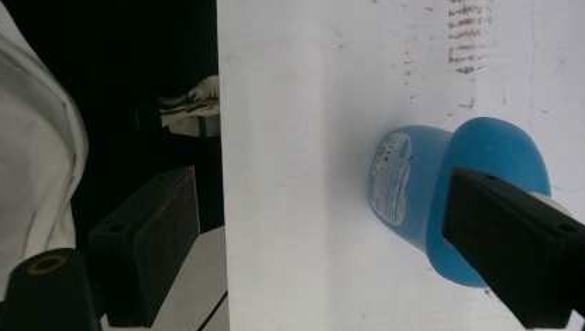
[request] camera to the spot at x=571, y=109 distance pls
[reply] Roughly 28.9 cm
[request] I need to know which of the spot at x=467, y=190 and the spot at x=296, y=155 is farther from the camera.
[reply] The spot at x=296, y=155
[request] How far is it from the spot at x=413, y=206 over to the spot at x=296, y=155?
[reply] Roughly 14.7 cm
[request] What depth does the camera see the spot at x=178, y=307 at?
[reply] Roughly 105.4 cm
